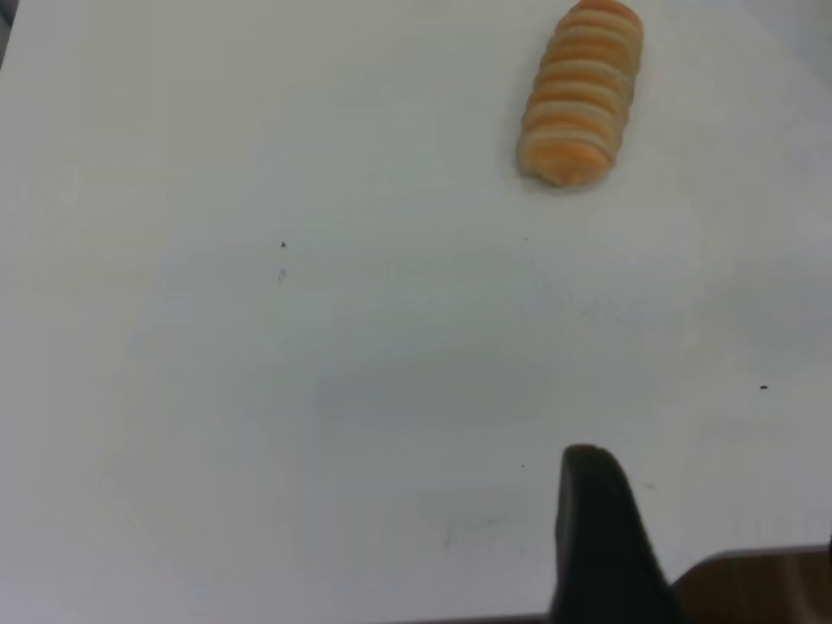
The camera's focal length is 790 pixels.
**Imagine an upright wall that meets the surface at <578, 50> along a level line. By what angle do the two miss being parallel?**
74 degrees

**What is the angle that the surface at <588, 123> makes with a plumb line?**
82 degrees

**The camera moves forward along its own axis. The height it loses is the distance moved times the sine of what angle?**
62 degrees

